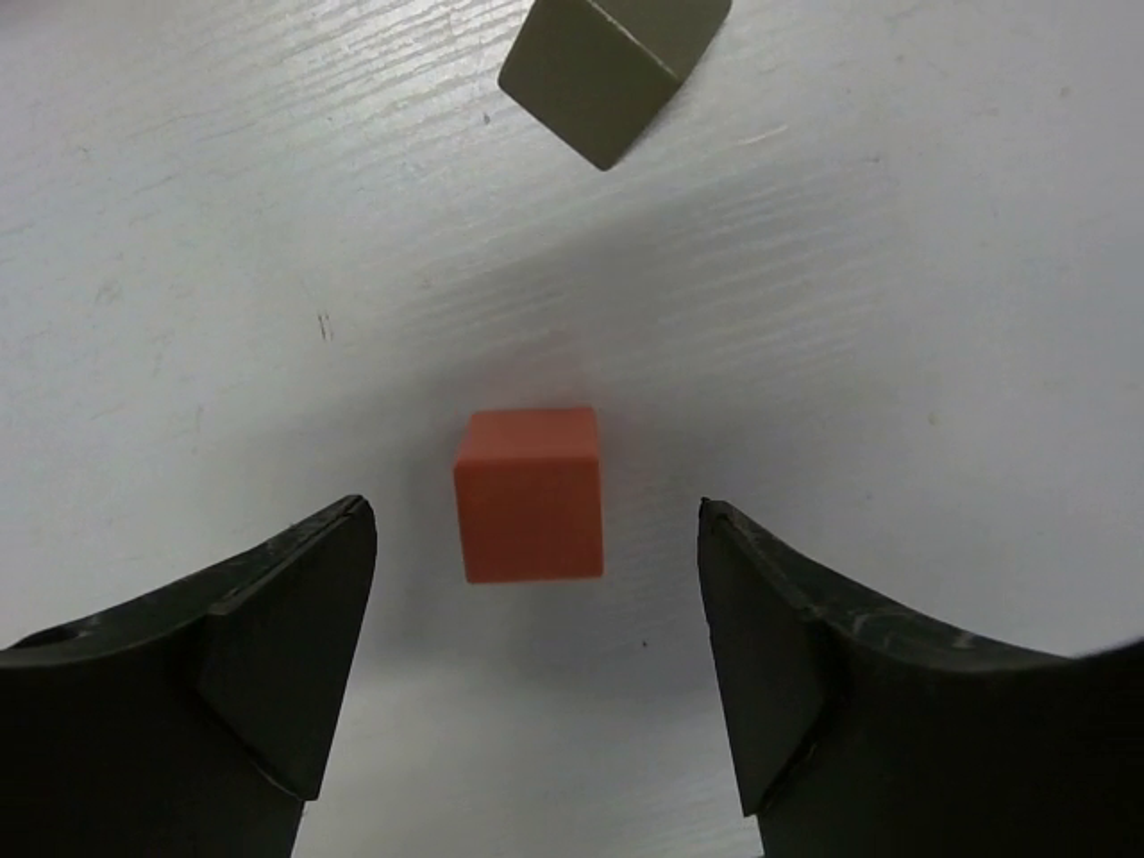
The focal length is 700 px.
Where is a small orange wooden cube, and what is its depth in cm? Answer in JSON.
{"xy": [526, 472], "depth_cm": 14.1}
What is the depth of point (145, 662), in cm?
6.9
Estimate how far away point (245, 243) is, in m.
0.153
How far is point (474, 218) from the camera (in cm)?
15.1
